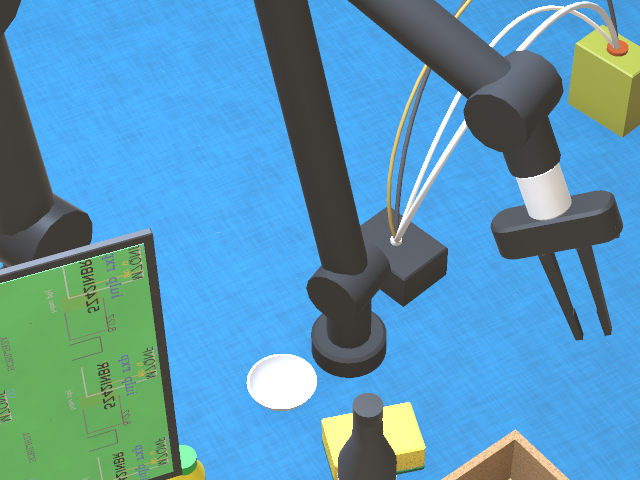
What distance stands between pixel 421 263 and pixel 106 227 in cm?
41.0

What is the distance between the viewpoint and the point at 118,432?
5.313ft

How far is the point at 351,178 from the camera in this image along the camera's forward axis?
2.181 metres

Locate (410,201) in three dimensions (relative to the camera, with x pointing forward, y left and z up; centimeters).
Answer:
(198.2, -10.7, 4.5)

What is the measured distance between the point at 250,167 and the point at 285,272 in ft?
0.625

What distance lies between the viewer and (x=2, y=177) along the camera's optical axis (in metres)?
1.808

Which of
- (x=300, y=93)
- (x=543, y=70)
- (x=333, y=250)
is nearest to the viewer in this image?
(x=543, y=70)

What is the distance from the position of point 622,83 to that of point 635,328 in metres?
0.348

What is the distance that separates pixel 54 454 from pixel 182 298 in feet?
1.525

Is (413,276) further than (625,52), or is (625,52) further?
(625,52)

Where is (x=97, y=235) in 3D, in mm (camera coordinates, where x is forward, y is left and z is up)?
(2117, 280, 6)

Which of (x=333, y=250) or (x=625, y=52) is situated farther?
(x=625, y=52)

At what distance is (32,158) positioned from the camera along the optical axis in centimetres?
181.5

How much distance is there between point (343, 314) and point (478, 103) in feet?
1.317

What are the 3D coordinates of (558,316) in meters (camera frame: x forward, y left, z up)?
(2.017, -0.286, -0.092)

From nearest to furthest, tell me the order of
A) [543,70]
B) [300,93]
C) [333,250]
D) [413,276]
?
[543,70] → [300,93] → [333,250] → [413,276]

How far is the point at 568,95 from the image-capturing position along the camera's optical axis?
2.284 metres

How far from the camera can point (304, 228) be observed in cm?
212.1

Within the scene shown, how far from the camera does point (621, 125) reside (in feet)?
7.257

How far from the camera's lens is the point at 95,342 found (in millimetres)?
1516

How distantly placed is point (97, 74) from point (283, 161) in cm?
31.3

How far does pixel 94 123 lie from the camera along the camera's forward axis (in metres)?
2.258
